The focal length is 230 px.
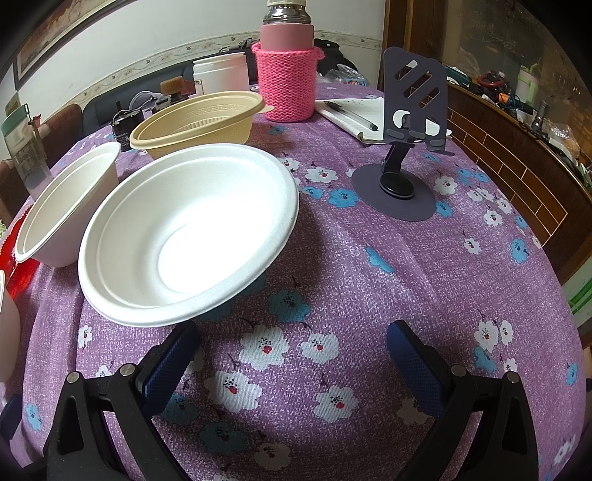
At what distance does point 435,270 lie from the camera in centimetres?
13.2

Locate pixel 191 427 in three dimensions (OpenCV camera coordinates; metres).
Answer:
(-0.049, 0.083, 0.079)

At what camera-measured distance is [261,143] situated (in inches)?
8.84

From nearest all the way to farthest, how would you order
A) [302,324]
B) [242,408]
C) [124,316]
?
[124,316] < [242,408] < [302,324]

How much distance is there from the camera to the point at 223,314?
11.7 cm

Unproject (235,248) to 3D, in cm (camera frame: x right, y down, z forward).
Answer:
(-3.5, -0.4, 13.8)

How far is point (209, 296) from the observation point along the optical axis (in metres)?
0.073

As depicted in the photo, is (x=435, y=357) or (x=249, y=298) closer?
(x=435, y=357)

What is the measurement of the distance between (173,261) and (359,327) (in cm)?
12.0

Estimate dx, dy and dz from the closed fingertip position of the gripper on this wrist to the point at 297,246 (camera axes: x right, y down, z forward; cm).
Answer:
(0.2, -4.2, 1.4)

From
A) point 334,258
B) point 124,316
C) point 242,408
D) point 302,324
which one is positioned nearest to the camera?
point 124,316

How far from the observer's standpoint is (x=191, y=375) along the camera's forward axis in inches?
3.77

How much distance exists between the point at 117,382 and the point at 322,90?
0.519 meters

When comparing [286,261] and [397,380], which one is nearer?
[397,380]

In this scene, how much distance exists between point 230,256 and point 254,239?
0.018 m

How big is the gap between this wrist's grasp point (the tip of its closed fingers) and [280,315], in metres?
0.015

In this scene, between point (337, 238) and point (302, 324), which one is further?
point (337, 238)

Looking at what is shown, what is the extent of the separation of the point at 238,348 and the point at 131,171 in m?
0.246

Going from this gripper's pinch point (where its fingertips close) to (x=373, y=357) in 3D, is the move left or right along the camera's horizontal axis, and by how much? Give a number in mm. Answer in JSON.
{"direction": "right", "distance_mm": 40}

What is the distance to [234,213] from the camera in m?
0.147

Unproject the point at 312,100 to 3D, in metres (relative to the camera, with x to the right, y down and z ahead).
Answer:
(0.026, -0.208, 0.252)

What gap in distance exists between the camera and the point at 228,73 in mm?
232

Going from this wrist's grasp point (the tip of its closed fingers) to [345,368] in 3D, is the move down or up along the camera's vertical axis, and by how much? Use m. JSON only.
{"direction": "down", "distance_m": 0.019}

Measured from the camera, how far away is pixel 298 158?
0.673ft

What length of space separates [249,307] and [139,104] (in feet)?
1.226

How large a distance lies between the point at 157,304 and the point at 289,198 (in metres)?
0.090

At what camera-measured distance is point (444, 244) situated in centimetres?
14.6
